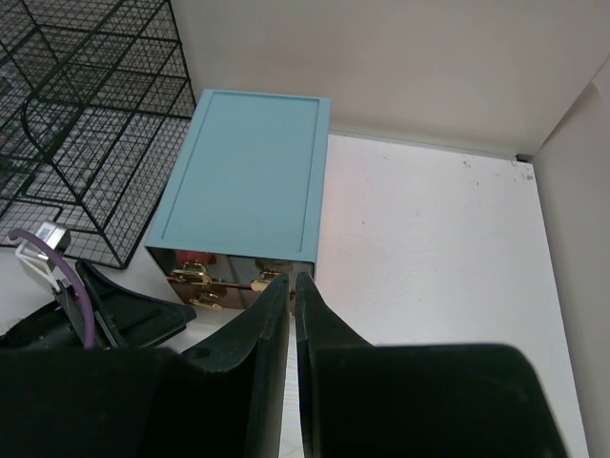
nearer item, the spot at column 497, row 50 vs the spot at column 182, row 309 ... The spot at column 182, row 309.
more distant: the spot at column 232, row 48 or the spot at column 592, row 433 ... The spot at column 232, row 48.
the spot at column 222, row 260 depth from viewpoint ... 35.9 cm.
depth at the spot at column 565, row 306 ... 48.1 cm.
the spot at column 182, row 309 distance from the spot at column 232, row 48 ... 39.6 cm.
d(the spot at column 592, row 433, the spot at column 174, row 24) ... 70.6 cm.
